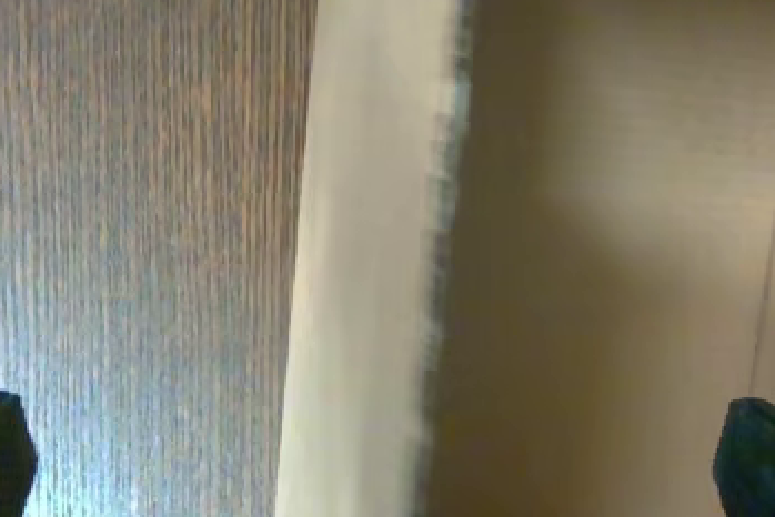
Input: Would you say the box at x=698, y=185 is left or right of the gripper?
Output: I'd say right.
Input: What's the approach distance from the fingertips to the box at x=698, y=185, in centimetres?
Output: I'd say 10.2 cm.
